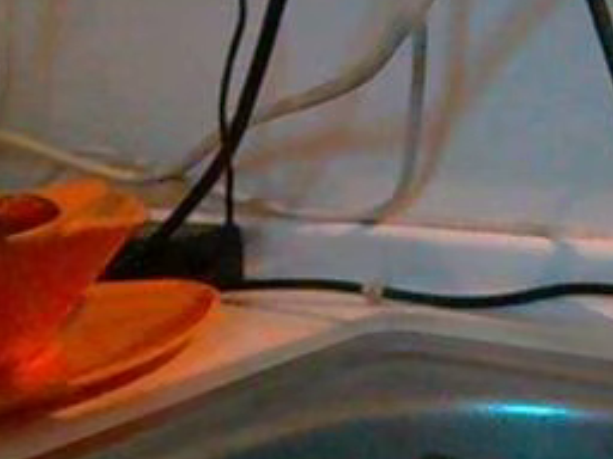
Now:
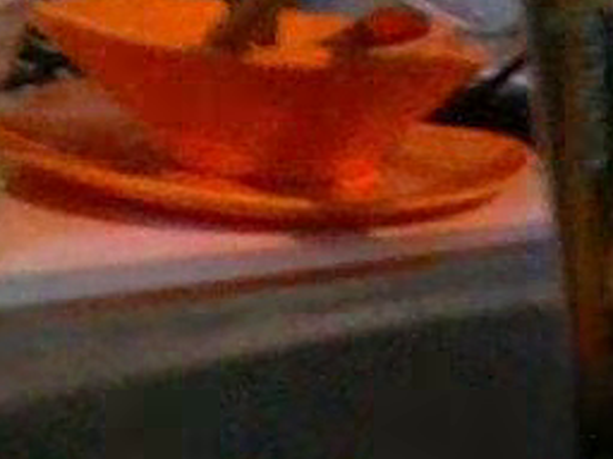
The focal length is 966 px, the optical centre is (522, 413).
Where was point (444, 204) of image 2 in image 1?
[133, 366]
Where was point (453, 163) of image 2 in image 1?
[137, 321]
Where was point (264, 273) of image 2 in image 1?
out of view
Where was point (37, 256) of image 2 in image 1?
out of view
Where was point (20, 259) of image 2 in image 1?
out of view
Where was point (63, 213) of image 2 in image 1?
out of view
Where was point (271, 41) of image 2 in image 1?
out of view
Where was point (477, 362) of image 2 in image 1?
out of view
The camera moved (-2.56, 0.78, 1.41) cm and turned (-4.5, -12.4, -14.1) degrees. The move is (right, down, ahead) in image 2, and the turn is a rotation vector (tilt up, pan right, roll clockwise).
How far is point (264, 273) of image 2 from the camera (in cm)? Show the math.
Same point in image 1: out of view, so can't triangulate
Estimated depth ≈ 29.1 cm
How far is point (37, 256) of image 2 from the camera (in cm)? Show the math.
Same point in image 1: out of view, so can't triangulate
Estimated depth ≈ 27.8 cm
